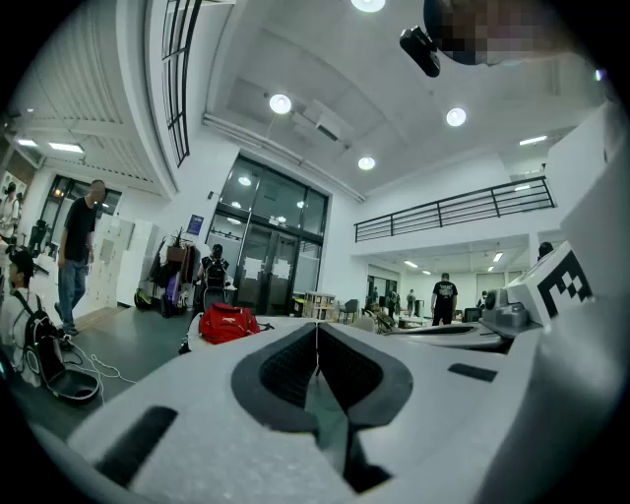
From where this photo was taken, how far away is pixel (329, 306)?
Around 3.29 m.
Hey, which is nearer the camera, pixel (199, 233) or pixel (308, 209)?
Pixel (199, 233).
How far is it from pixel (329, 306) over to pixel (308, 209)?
Around 3.39 m.
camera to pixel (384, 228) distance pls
Around 4.70 m.
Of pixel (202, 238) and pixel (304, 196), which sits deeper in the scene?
Pixel (304, 196).
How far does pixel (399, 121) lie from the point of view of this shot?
Around 2.96 m.
